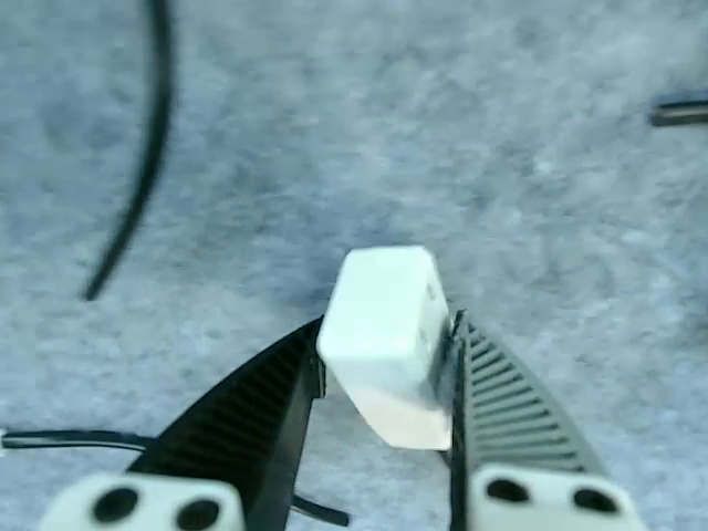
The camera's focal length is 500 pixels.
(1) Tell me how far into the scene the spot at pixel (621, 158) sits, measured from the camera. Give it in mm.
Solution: 109
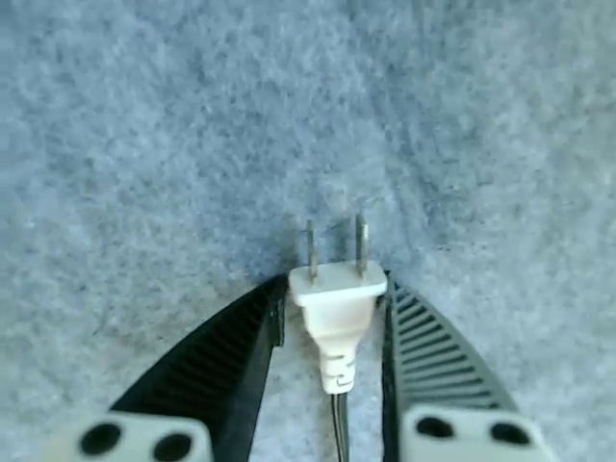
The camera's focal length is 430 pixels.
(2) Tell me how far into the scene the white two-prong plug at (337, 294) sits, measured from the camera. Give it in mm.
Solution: 109
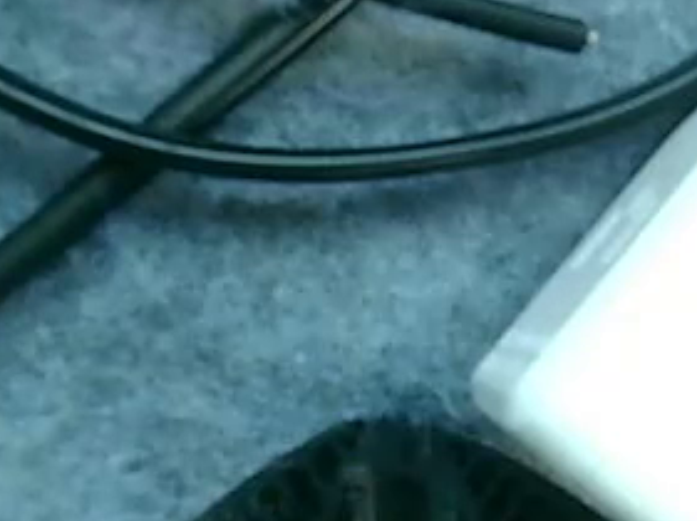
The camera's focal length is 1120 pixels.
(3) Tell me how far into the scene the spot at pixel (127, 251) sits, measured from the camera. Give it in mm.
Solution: 115
